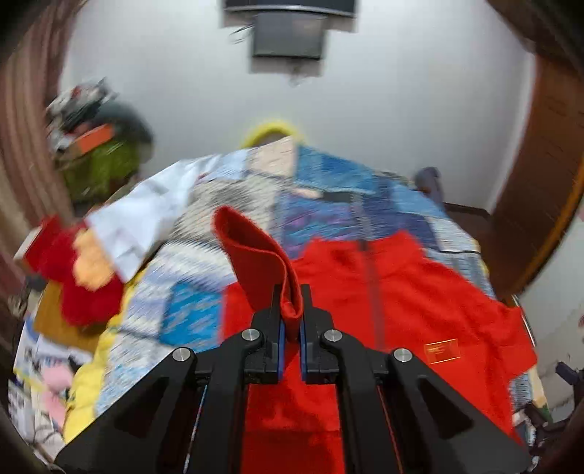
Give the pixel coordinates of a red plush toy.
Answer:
(72,269)

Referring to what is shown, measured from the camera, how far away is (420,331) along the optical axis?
0.951 ft

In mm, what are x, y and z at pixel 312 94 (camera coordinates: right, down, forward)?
(118, -832, 1143)

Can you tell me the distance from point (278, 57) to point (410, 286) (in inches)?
51.10

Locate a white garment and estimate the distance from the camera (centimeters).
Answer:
[146, 219], 46.0 centimeters

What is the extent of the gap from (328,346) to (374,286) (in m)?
0.299

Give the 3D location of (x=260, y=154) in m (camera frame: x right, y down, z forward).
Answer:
(-0.097, -0.240, 0.639)

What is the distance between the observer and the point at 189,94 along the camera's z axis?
3.557 feet

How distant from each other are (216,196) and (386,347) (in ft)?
1.593

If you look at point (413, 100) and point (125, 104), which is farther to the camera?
point (413, 100)

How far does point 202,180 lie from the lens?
1.878ft

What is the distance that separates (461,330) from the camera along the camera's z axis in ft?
0.915

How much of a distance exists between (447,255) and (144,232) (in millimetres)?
705

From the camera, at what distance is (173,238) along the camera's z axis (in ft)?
1.462

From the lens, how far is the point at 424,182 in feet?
4.466

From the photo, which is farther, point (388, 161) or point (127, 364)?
point (388, 161)

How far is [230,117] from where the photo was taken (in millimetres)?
1216

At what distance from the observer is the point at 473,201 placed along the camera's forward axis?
5.341 ft

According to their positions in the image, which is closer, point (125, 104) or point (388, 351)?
point (388, 351)
